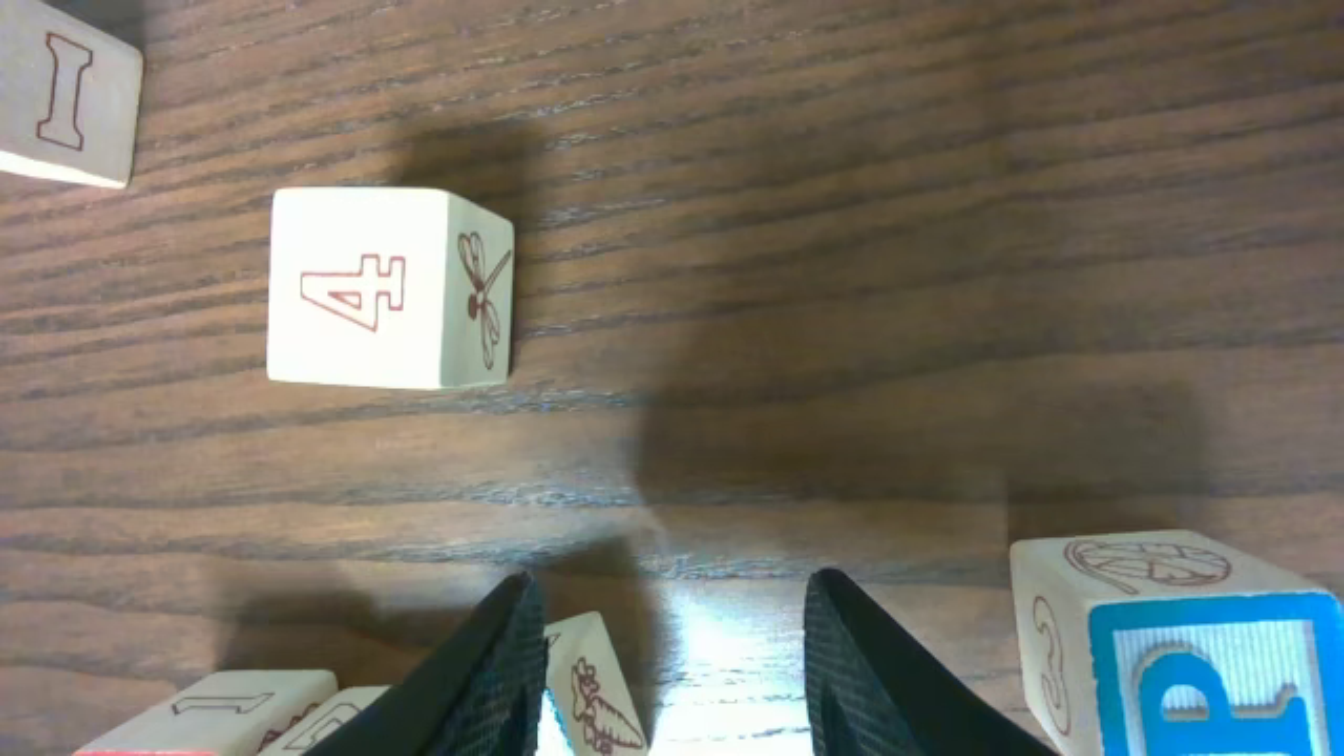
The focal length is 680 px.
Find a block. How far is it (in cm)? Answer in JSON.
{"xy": [389, 255], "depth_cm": 10.3}
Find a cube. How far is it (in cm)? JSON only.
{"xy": [72, 72], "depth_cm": 13.1}
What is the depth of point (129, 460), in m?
0.147
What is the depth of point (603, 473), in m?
0.130
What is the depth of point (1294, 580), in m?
0.087
